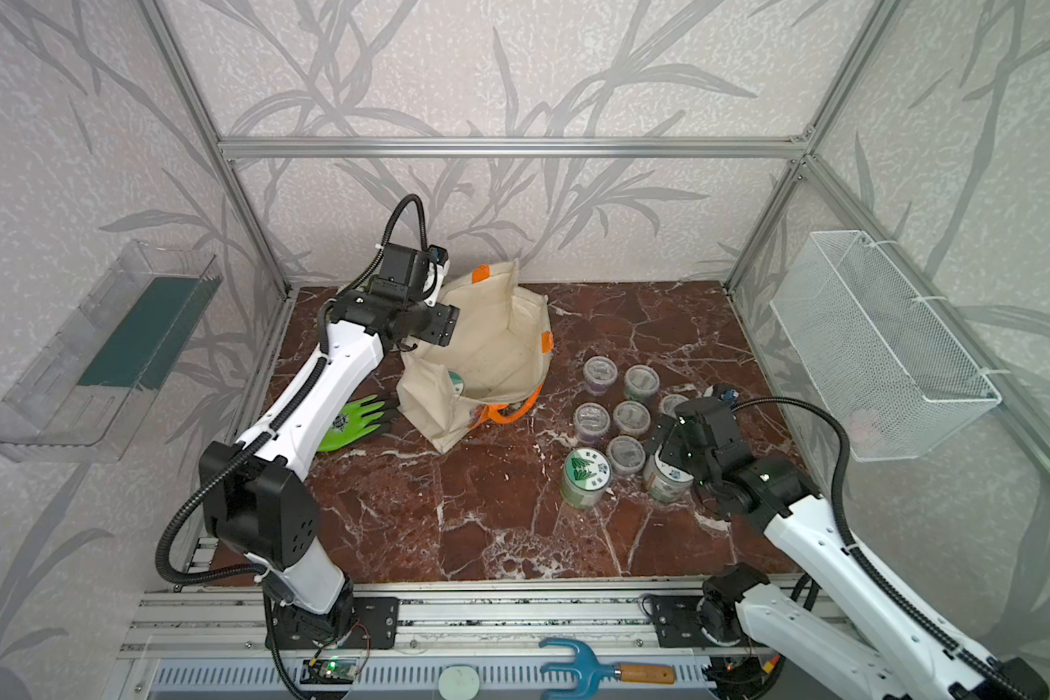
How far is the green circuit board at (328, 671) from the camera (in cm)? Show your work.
Endpoints: (301, 671), (355, 671)
Physical size ≈ 8.5 cm
Size in the image = 355 − 301 = 54 px
Focal length ≈ 470 px
Distance from the camera = focal length × physical size / size in the image = 470 × 8.5 / 54 = 74.0 cm
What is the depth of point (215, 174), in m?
0.977
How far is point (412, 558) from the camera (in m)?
0.819
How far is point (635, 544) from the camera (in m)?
0.833
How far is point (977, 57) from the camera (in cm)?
65.6
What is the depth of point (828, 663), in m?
0.517
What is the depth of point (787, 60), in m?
0.862
